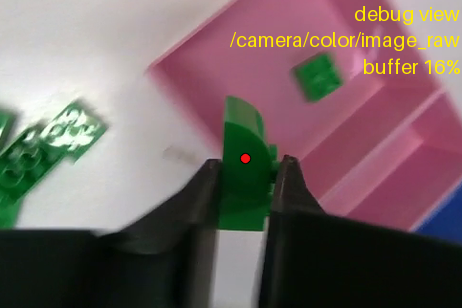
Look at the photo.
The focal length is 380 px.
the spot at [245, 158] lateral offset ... Right: 0.7 centimetres.
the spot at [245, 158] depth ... 13.9 centimetres.
